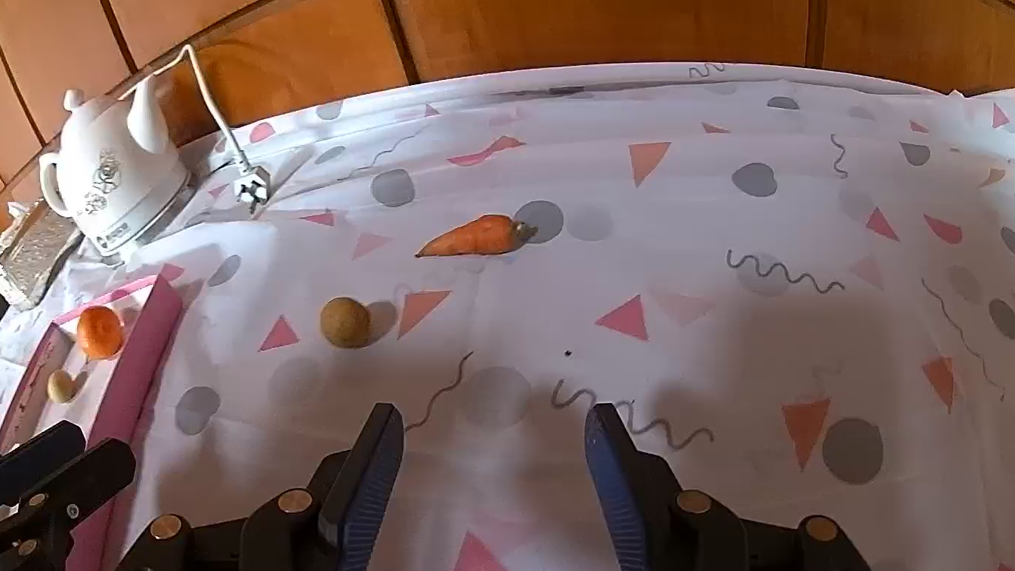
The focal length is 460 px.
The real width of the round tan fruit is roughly 2.7 centimetres.
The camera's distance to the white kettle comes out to 32.6 centimetres.
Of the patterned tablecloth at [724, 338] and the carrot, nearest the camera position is the patterned tablecloth.
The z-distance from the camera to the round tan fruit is 20.8 centimetres.
